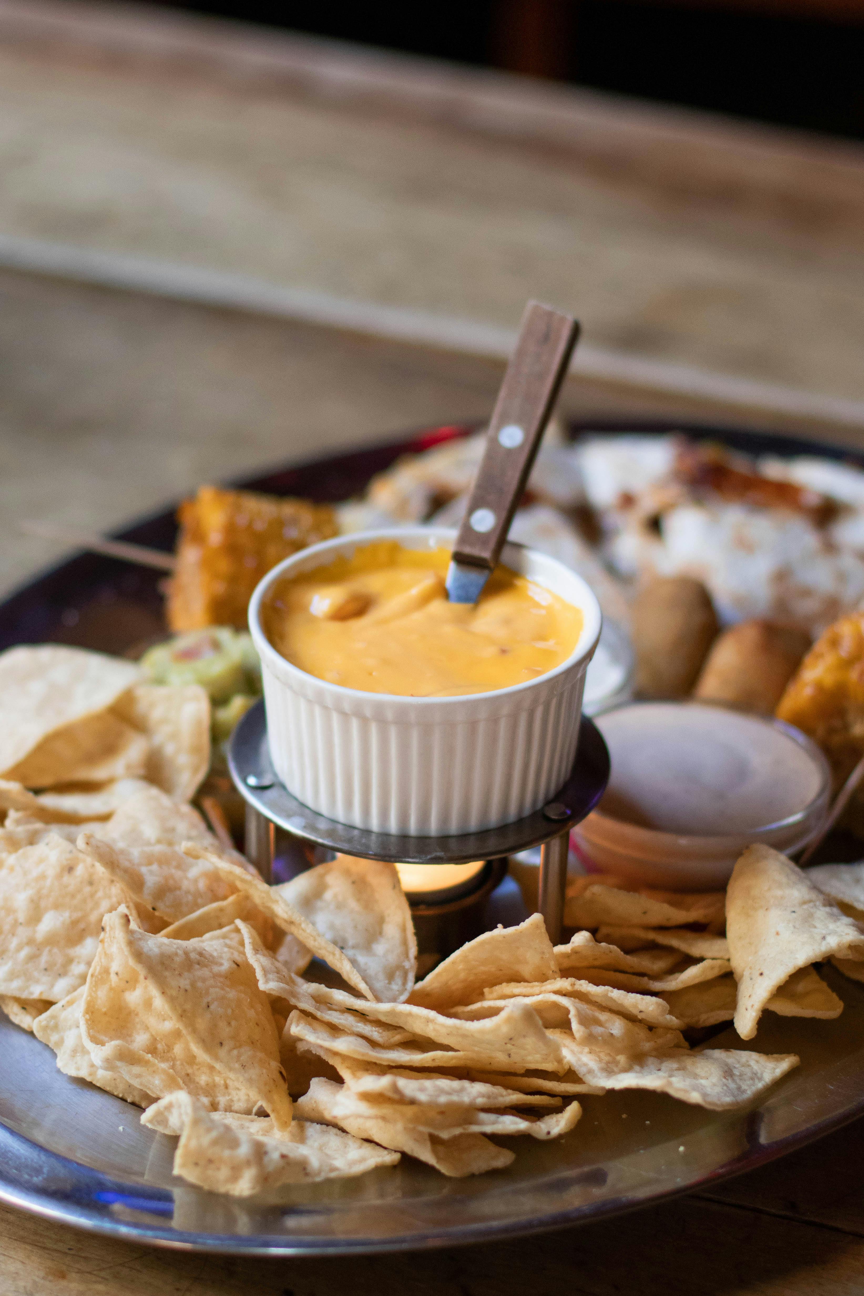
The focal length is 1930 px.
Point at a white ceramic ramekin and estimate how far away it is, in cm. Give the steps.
Position in the image: (425, 734)
Edge pixels: (267, 731), (581, 710)
Apparent size = √((581 - 267)² + (731 - 710)²) = 315 px
Physical size ≈ 8.3 cm
Depth = focal length · physical size / apparent size = 1930 · 8.3 / 315 = 50.9 cm
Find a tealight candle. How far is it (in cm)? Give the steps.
Position in the image: (437, 877)
Edge pixels: (400, 881), (481, 872)
Apparent size = √((481 - 400)² + (881 - 872)²) = 81 px
Physical size ≈ 2.3 cm
Depth = focal length · physical size / apparent size = 1930 · 2.3 / 81 = 54.8 cm
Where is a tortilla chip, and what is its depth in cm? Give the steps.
Position in the image: (405, 1016)
Edge pixels: (258, 977), (556, 1055)
Apparent size = √((556 - 258)² + (1055 - 977)²) = 308 px
Physical size ≈ 7.7 cm
Depth = focal length · physical size / apparent size = 1930 · 7.7 / 308 = 48.2 cm
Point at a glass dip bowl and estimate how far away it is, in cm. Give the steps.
Position in the image: (701, 793)
Edge pixels: (574, 830), (828, 767)
Apparent size = √((828 - 574)² + (830 - 767)²) = 262 px
Physical size ≈ 7.7 cm
Depth = focal length · physical size / apparent size = 1930 · 7.7 / 262 = 56.7 cm
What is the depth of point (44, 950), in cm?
51.4
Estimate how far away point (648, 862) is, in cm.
55.7
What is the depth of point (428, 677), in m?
0.503
